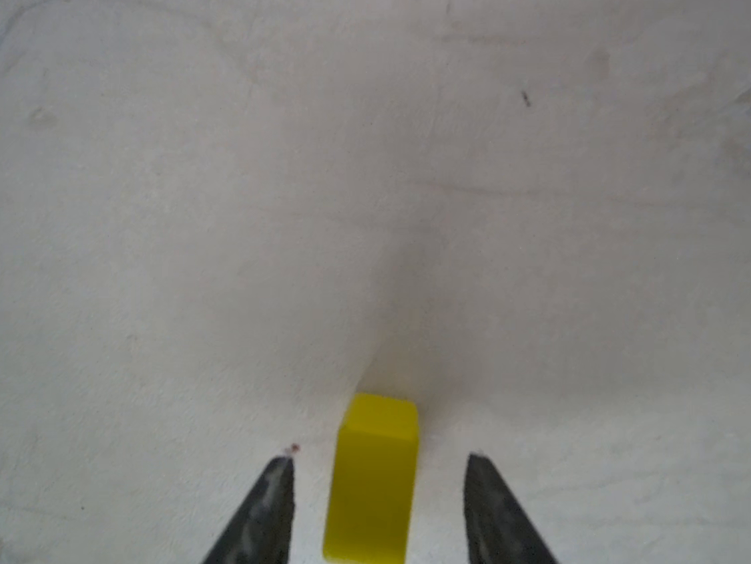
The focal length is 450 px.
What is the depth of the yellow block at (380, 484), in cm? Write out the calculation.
True size ≈ 1.9 cm
Edges: (332, 478), (414, 489)
Size in the image = √((414 - 332)² + (489 - 478)²) = 83 px
Depth = focal length × true size / size in the image = 450 × 1.9 / 83 = 10.3 cm
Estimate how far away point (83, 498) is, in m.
0.136
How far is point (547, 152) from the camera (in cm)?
13.6
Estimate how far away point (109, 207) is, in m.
0.143
